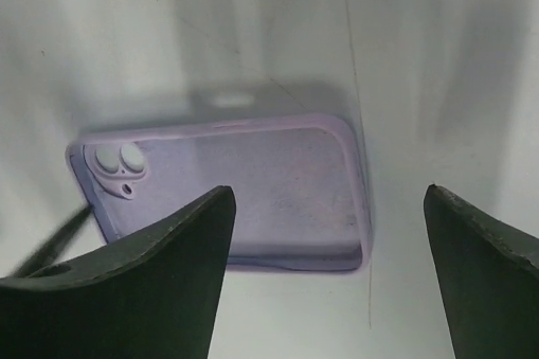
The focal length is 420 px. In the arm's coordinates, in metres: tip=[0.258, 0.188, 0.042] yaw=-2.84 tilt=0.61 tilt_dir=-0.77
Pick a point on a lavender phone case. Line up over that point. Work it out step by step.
Lavender phone case: pixel (290, 168)
Spot straight below the gripper: (348, 167)
Offset right in the picture ≈ -0.026 m
Offset up in the picture ≈ -0.004 m
Picture right, in the arm's axes = (cos(yaw), sin(yaw)) = (cos(-2.84), sin(-2.84)) = (-0.955, -0.297)
Picture up, in the arm's axes = (-sin(yaw), cos(yaw)) = (0.297, -0.955)
Move = offset right × picture right + offset up × picture up = -0.026 × (-0.955, -0.297) + (-0.004) × (0.297, -0.955) = (0.024, 0.012) m
Target = tip + move = (0.258, 0.188) + (0.024, 0.012) = (0.282, 0.200) m
Distance to move = √(0.024² + 0.012²) = 0.027 m
Lined up to begin with (within 0.02 m)? 0.027 ≥ 0.02, so no
